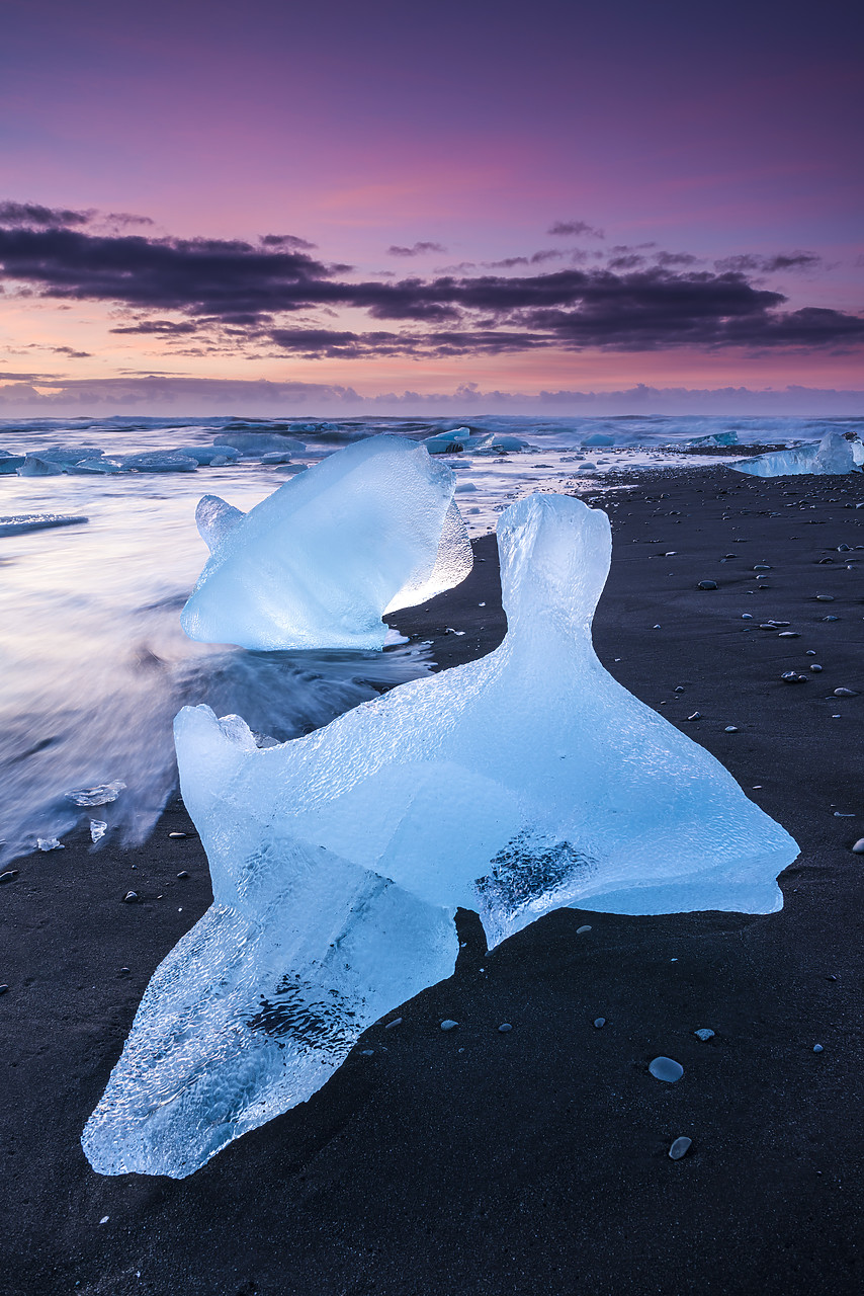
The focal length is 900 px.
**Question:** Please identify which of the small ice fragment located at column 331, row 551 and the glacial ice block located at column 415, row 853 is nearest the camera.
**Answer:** The glacial ice block.

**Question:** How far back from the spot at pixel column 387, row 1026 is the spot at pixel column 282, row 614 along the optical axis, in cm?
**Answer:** Approx. 134.2 cm.

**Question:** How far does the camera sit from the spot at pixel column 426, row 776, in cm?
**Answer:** Approx. 120.7 cm.

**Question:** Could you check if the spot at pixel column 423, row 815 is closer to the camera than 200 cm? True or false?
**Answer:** True.

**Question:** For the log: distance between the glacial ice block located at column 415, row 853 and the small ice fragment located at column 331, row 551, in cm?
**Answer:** Approx. 146.4 cm.

